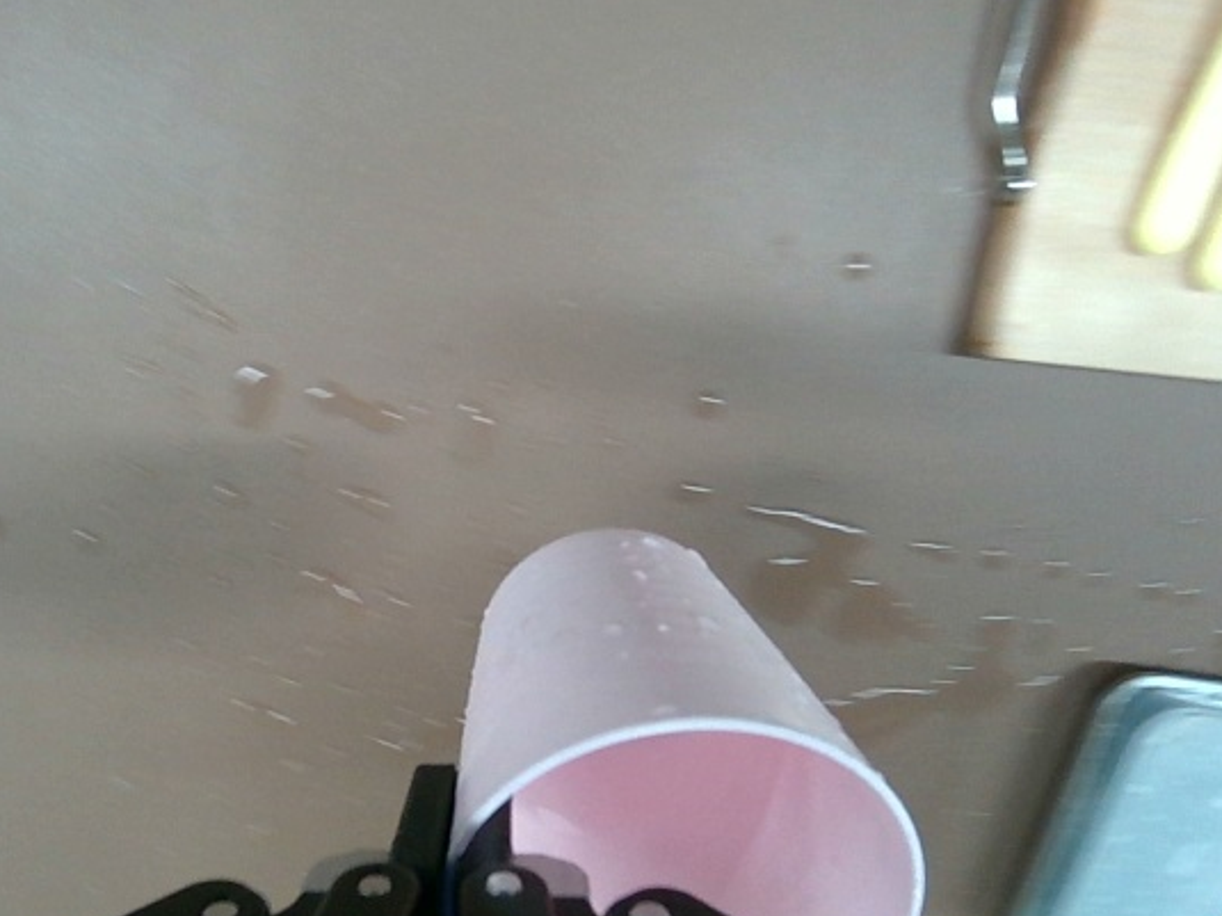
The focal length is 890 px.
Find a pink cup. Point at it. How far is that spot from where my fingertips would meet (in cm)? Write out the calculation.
Where the fingertips would meet: pixel (461, 851), depth ≈ 16.4 cm
Pink cup: pixel (668, 690), depth ≈ 12.9 cm
Forward = object depth - fingertip depth = 12.9 - 16.4 = -3.5 cm
Right of the fingertips ≈ 3.2 cm
Down from the fingertips ≈ -3.7 cm
Distance = √(forward² + right² + down²) = √((-3.5)² + 3.2² + (-3.7)²) = 6.0 cm
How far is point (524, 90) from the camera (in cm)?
31.2
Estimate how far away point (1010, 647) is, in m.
0.41
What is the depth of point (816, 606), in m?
0.39
